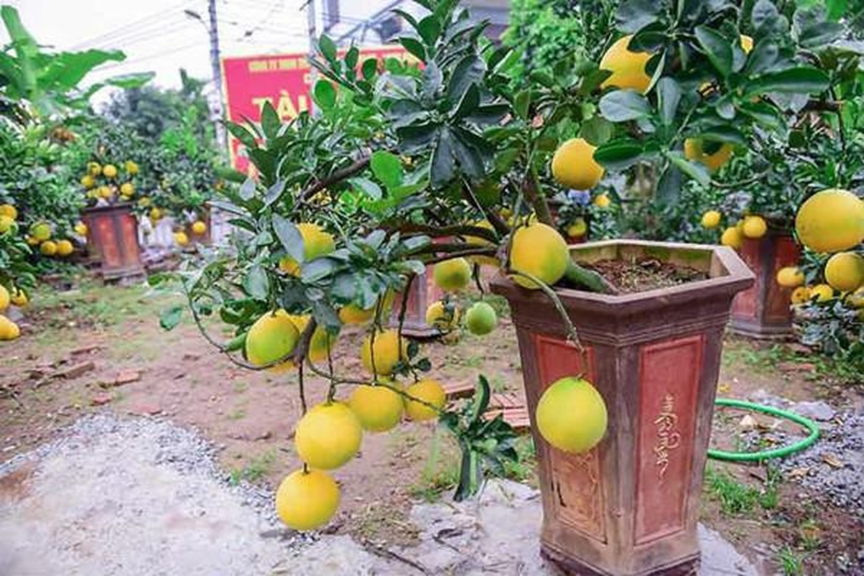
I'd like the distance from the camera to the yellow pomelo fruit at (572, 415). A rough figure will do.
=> 1.7 metres
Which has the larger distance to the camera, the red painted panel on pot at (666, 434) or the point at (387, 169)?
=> the red painted panel on pot at (666, 434)
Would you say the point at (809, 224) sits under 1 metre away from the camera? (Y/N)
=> N
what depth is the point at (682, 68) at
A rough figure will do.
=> 1.5 metres
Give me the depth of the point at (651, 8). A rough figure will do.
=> 1.6 metres
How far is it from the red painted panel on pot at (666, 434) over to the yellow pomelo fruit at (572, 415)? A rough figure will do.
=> 0.5 metres
